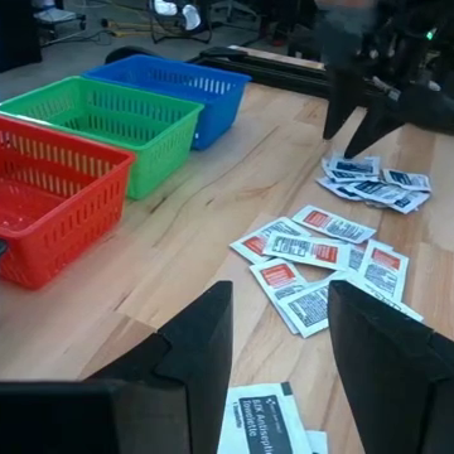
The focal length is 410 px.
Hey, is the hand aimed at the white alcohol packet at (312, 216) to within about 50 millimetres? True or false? False
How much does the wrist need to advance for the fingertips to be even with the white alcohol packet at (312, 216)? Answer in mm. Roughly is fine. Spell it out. Two hundred thirty-seven millimetres
